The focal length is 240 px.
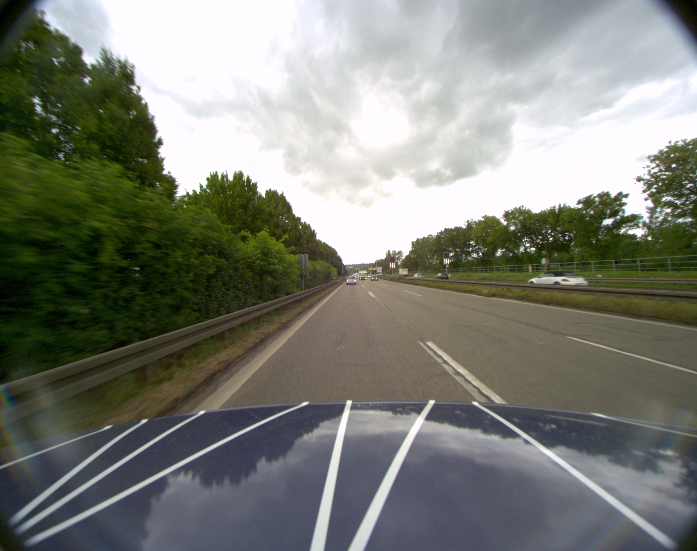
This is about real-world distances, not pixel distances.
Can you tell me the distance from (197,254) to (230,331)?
6.17 feet

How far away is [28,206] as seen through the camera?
8.09 feet

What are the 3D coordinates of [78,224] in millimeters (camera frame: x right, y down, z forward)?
(-3524, -698, 3182)

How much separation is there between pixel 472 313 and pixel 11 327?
1100cm

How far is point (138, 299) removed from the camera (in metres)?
4.02

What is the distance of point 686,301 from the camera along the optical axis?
6.92 meters

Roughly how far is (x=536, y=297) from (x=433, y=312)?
222 inches

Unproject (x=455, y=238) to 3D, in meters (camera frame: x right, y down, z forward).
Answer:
(28.84, -10.87, 66.88)

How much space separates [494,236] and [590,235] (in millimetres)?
15353

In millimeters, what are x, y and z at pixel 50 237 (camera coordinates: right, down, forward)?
(-3389, -459, 2769)

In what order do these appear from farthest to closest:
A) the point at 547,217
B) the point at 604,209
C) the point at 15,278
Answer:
the point at 547,217 > the point at 604,209 > the point at 15,278

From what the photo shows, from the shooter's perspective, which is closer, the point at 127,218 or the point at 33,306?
the point at 33,306

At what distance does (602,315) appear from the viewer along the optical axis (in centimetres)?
841

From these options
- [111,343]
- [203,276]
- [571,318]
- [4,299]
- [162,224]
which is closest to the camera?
[4,299]

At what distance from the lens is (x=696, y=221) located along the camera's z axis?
63.4 feet

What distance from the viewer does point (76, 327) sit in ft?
8.99

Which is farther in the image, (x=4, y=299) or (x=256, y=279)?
(x=256, y=279)

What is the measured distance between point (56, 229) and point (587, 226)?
42.6 meters

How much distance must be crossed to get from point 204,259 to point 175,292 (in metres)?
1.21

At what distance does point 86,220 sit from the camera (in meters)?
3.31

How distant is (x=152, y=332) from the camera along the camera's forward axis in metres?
4.31

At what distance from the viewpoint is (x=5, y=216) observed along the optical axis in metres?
2.17

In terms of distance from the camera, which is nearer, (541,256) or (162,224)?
(162,224)
